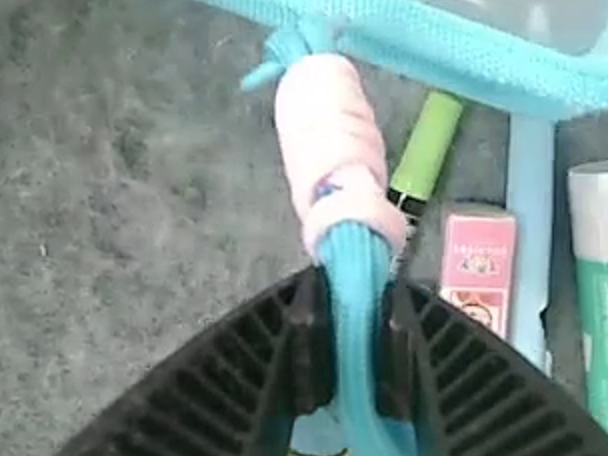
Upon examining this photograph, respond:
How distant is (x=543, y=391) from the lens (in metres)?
0.11

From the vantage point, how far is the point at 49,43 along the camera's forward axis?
0.708 feet

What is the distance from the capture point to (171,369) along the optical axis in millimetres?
112

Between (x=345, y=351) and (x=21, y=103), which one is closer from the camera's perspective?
(x=345, y=351)

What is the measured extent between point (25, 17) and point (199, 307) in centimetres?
7.9

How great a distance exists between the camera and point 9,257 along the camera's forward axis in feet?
0.74

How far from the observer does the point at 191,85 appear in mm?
217

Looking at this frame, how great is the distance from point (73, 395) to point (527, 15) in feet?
0.47

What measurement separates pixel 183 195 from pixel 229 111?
2.3 centimetres

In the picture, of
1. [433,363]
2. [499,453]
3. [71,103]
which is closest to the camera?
[499,453]

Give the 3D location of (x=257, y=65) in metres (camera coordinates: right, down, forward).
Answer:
(-0.011, -0.039, 0.216)

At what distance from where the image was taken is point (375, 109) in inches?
8.58

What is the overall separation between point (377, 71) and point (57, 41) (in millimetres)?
74

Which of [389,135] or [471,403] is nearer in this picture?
[471,403]

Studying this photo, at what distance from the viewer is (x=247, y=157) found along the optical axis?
0.22m

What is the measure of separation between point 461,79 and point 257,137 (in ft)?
0.17

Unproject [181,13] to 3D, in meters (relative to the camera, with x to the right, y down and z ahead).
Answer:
(-0.029, -0.050, 0.214)

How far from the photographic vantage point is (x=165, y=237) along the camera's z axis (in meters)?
0.23

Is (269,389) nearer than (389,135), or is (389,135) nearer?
(269,389)

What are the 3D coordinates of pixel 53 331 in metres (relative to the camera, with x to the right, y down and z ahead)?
(-0.059, 0.024, 0.230)

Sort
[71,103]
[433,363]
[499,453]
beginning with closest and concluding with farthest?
[499,453] < [433,363] < [71,103]

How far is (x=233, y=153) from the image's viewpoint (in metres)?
0.22

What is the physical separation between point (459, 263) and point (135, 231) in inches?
3.07
